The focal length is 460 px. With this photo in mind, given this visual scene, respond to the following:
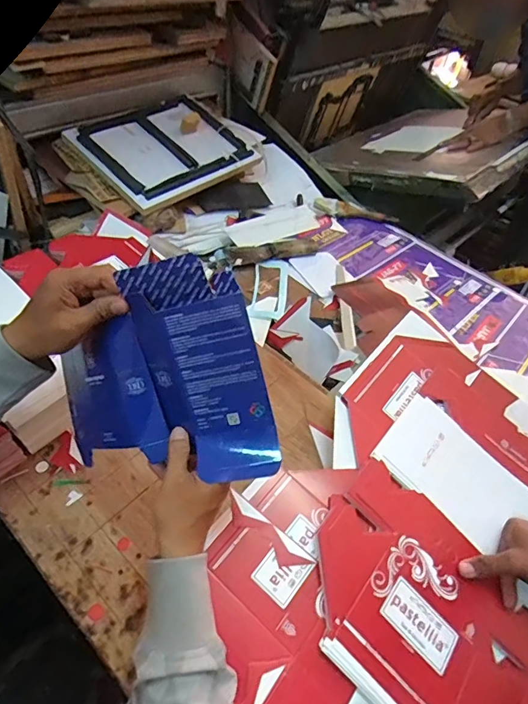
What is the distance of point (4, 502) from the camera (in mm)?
550

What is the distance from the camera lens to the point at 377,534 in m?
0.529

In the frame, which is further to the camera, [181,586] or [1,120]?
[1,120]

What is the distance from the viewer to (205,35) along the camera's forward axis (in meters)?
1.060

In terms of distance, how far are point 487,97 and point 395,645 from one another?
1.700 metres

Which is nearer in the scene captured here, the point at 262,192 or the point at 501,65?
the point at 262,192

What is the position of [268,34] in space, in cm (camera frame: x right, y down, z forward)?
(1.3, -80.8, 114.9)

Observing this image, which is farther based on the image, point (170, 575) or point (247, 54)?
point (247, 54)

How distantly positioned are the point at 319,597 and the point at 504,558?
8.57 inches

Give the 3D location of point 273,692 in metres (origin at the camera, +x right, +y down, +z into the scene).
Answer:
(0.009, 0.319, 0.433)

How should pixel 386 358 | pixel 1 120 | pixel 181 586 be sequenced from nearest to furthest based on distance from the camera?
pixel 181 586, pixel 386 358, pixel 1 120

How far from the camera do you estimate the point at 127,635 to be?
47.1 cm

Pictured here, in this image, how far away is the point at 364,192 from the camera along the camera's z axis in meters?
1.231

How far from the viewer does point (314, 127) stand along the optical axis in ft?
5.244

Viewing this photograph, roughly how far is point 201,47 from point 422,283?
2.511ft

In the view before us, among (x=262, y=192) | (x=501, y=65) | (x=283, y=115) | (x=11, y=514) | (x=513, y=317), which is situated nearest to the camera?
(x=11, y=514)

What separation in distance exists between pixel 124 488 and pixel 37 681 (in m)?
0.816

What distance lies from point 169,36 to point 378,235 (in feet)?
2.080

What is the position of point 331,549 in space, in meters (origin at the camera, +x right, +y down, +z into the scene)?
(0.075, 0.218, 0.507)

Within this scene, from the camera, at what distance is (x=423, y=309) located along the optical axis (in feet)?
2.783

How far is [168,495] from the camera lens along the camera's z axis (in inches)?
17.11

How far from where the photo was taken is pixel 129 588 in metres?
0.499

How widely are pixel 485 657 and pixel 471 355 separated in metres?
0.452
